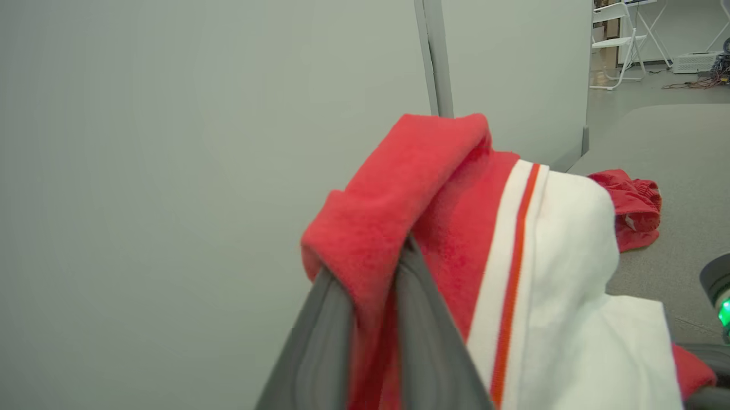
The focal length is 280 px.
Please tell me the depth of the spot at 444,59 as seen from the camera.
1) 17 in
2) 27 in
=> 2)
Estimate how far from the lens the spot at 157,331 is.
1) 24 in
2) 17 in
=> 2)
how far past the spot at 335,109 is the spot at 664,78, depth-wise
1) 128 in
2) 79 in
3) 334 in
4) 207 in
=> 2)
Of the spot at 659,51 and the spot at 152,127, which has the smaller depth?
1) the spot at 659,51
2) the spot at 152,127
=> 2)
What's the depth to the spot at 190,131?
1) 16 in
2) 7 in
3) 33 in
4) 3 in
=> 1)
